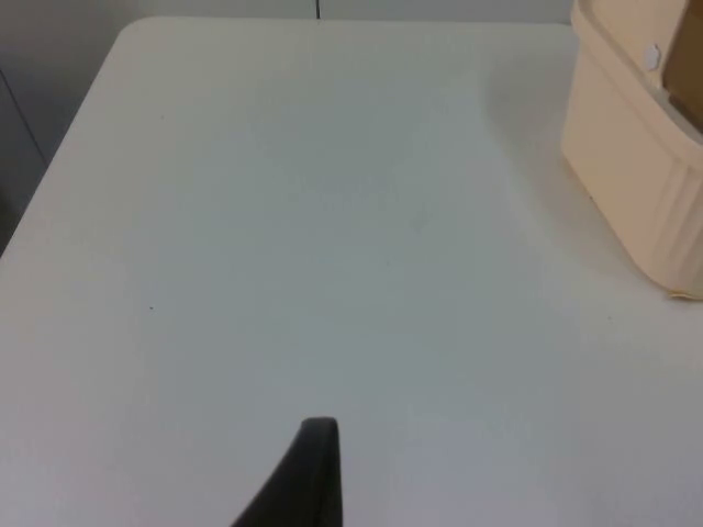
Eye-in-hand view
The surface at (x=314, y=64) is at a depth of 687 millimeters.
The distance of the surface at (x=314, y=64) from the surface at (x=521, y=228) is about 293 millimeters.
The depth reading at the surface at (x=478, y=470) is 394 millimeters.
